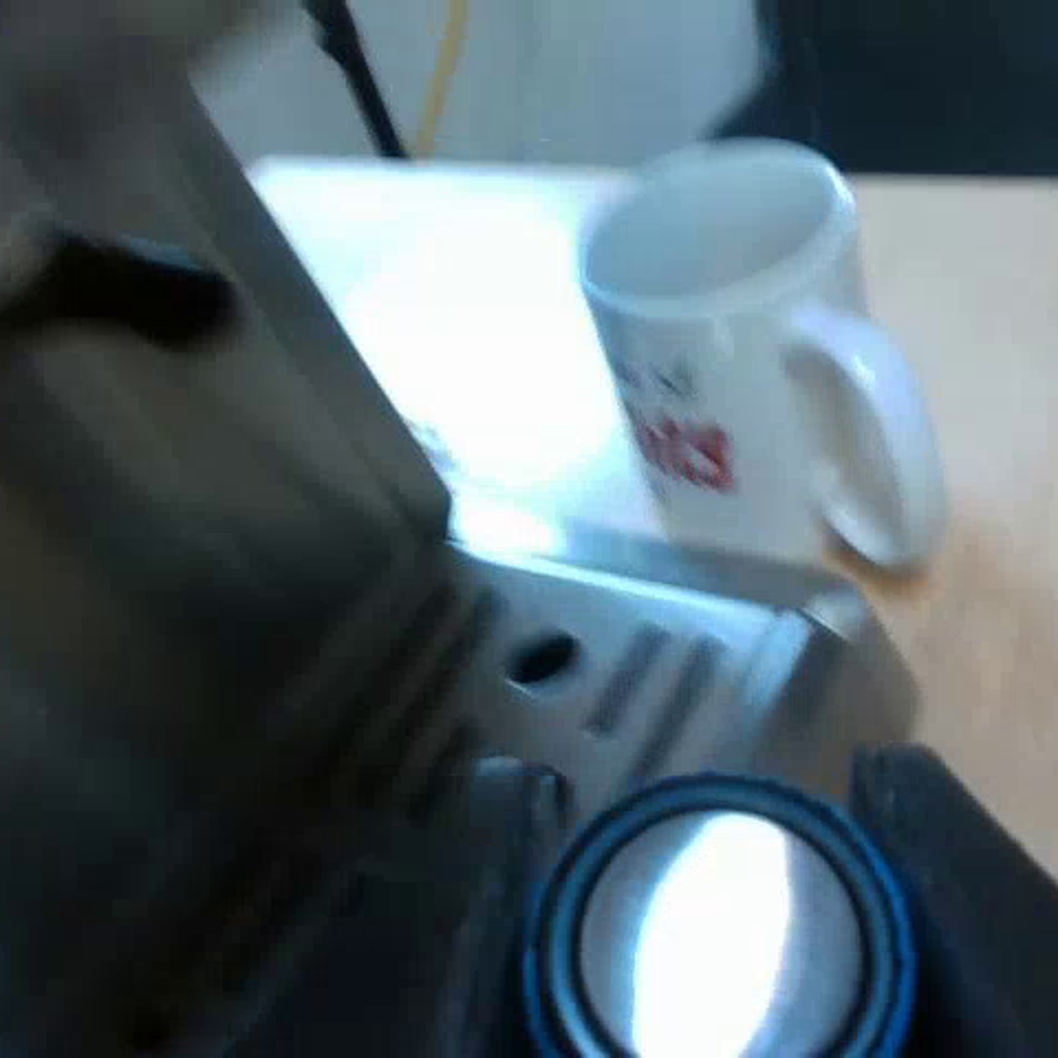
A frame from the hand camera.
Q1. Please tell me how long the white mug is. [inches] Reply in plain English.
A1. Somewhere around 4.9 inches.

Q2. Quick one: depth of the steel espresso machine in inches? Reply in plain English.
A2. Around 12.4 inches.

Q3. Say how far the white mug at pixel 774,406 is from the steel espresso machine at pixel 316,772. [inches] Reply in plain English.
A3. 6.1 inches or so.

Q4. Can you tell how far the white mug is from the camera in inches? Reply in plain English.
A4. Its depth is about 14.5 inches.

